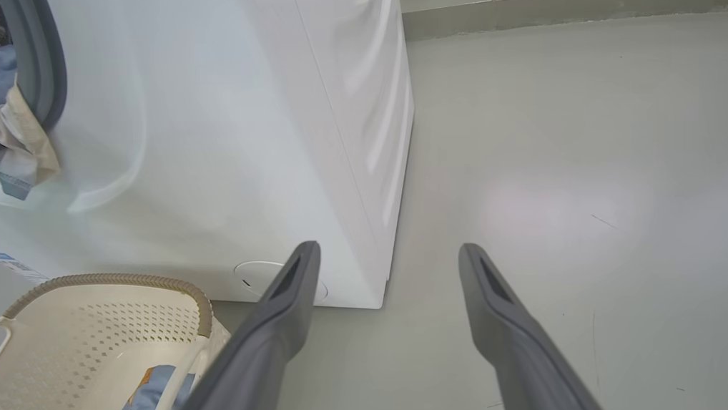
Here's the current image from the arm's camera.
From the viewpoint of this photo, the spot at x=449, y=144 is 60.9 centimetres away.
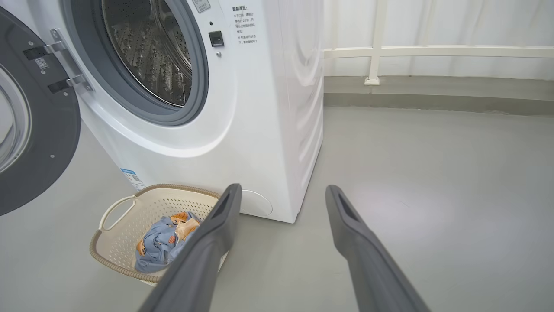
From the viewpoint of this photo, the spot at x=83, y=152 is 106.5 centimetres away.
